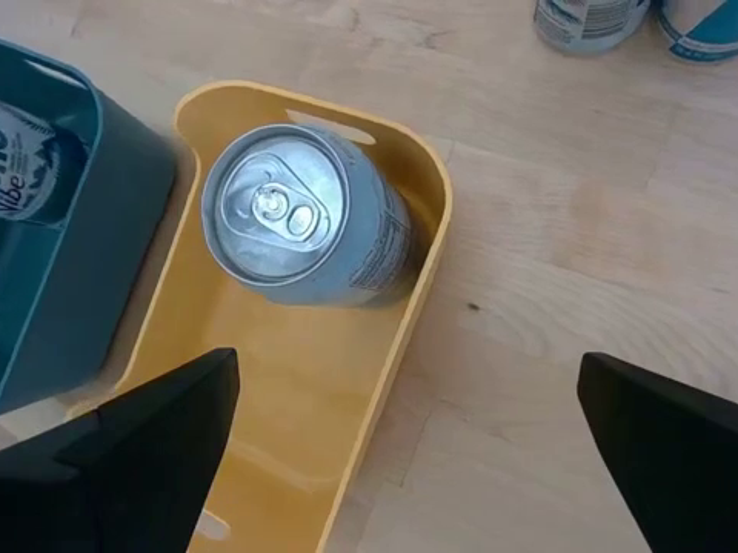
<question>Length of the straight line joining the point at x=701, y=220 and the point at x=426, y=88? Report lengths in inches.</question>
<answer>Roughly 6.2 in in a straight line.</answer>
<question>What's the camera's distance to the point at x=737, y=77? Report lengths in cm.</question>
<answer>The depth is 24.1 cm.</answer>
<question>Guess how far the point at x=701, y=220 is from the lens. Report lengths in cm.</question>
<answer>Looks like 24.0 cm.</answer>
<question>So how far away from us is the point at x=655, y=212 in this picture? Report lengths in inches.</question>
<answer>Its depth is about 9.7 in.</answer>
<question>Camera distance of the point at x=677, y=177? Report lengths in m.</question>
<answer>0.245 m, roughly.</answer>
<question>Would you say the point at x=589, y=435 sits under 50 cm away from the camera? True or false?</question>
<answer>true</answer>
